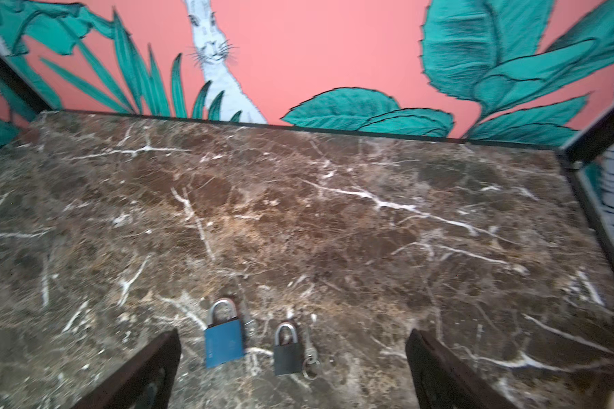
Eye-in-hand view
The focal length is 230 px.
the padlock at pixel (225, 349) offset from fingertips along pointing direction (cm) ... 11.0
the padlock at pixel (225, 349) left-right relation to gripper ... left
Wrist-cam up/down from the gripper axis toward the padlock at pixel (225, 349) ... down
